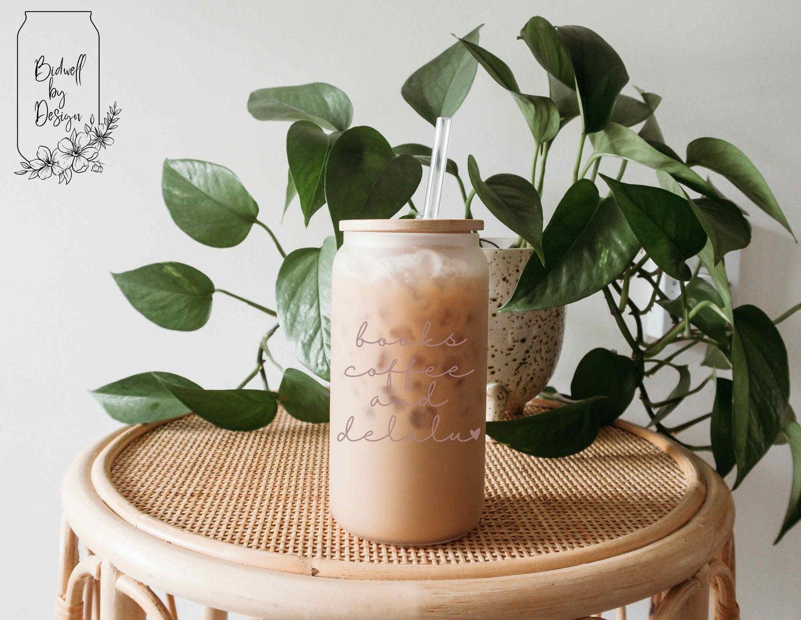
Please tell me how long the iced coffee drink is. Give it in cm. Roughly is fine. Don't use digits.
Fifteen centimetres.
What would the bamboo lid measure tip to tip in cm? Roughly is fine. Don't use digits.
Seven centimetres.
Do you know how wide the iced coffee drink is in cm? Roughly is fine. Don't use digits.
Seven centimetres.
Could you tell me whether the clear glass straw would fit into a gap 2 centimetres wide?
Yes.
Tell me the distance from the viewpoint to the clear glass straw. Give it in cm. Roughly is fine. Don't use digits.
Fifty-two centimetres.
